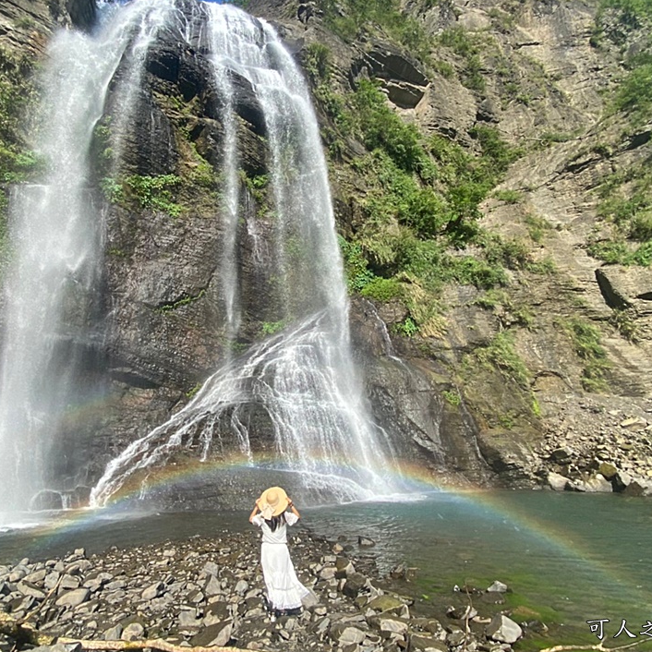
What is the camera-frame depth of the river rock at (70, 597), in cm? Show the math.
Edges: (55, 603), (89, 593)
Actual size across the line of sight ≈ 39.4 cm
Size in pixels = √((89 - 55)² + (603 - 593)²) = 35 px
Focal length ≈ 480 px
Depth = focal length × actual size / size in pixels = 480 × 39.4 / 35 = 540.3 cm
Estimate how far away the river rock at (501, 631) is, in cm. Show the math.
Edges: (490, 622), (518, 640)
Actual size across the line of sight ≈ 29.8 cm
Size in pixels = √((518 - 490)² + (640 - 622)²) = 33 px
Depth = focal length × actual size / size in pixels = 480 × 29.8 / 33 = 433.5 cm
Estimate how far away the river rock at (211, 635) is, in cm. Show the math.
Edges: (189, 642), (232, 631)
Actual size across the line of sight ≈ 41.0 cm
Size in pixels = √((232 - 189)² + (642 - 631)²) = 44 px
Depth = focal length × actual size / size in pixels = 480 × 41.0 / 44 = 447.3 cm
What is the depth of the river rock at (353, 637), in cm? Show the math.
Edges: (337, 639), (365, 636)
Actual size across the line of sight ≈ 25.6 cm
Size in pixels = √((365 - 337)² + (639 - 636)²) = 28 px
Depth = focal length × actual size / size in pixels = 480 × 25.6 / 28 = 438.9 cm
